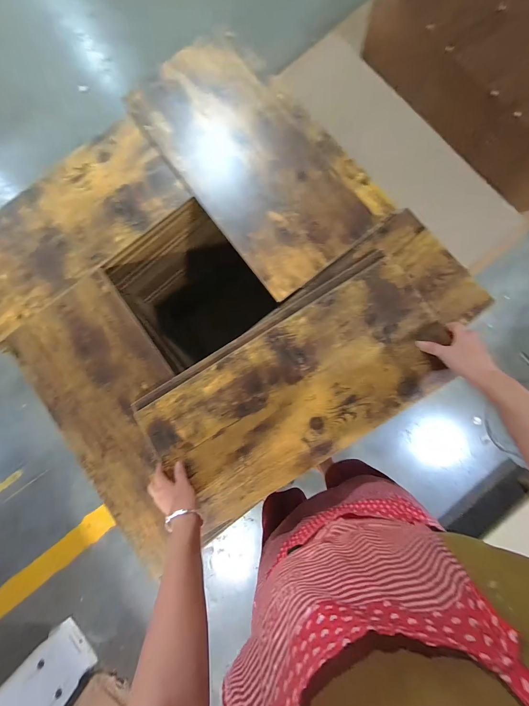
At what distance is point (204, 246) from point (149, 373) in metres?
0.483

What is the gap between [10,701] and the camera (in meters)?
1.095

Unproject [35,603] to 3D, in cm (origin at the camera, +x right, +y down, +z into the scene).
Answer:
(-108.6, 118.8, 133.0)

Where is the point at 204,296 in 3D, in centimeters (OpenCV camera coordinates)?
(-20.1, -18.9, 94.4)

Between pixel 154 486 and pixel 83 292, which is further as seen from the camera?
pixel 83 292

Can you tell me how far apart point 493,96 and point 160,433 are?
150.2 cm

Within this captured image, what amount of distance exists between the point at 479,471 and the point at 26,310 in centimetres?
162.0

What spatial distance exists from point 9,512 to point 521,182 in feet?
9.215

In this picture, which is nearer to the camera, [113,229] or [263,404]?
[263,404]

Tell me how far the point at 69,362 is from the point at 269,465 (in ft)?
1.580

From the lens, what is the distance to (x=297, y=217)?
1.924ft

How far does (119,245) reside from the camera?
0.627 meters

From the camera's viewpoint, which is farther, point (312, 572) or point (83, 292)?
point (83, 292)

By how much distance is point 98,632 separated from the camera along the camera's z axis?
136.7cm

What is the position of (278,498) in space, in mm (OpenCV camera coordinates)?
(48, 490, 946)

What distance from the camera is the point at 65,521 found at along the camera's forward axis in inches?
66.03

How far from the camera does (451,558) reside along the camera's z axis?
22.9 cm

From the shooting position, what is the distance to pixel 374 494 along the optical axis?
564 millimetres

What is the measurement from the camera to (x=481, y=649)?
171 mm

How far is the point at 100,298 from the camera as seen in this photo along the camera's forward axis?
60.6 cm

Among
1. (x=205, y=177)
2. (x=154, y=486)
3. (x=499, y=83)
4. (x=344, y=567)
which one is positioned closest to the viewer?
(x=344, y=567)

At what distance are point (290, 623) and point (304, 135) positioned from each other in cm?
79.8

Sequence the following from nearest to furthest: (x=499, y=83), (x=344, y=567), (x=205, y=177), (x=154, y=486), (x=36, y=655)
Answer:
(x=344, y=567), (x=154, y=486), (x=205, y=177), (x=499, y=83), (x=36, y=655)
